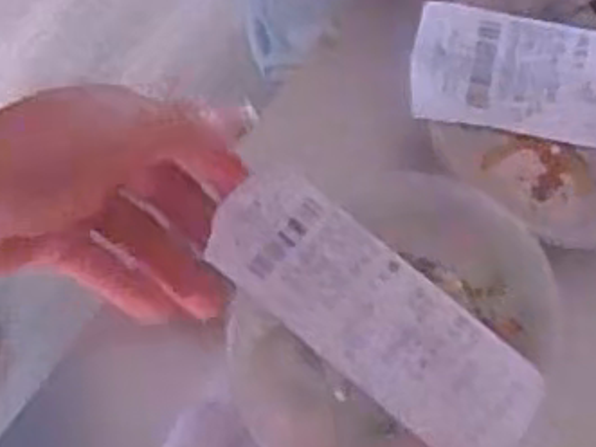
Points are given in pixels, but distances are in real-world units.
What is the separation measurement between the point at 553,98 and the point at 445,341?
0.394 feet

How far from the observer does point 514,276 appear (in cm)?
45.3

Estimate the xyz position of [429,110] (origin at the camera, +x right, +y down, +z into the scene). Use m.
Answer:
(0.060, -0.051, 0.476)

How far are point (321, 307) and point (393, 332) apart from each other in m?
0.033

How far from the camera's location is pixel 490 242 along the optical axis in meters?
0.458

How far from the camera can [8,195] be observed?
0.412 metres

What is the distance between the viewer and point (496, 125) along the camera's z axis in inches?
18.49

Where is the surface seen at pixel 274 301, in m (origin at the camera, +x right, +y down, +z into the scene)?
(-0.010, 0.034, 0.453)

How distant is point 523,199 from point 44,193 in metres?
0.206

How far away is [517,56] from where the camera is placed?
46.9 cm

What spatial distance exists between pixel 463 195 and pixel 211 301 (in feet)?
0.408

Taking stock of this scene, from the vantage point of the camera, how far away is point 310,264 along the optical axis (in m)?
0.460

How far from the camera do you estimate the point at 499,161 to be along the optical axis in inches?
18.53

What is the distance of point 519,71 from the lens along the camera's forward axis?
1.539 feet

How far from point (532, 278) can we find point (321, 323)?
9.3 cm

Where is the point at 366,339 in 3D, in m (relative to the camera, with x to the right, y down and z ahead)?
(0.029, 0.050, 0.450)

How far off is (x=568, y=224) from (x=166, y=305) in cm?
18.5

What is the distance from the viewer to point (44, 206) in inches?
16.40
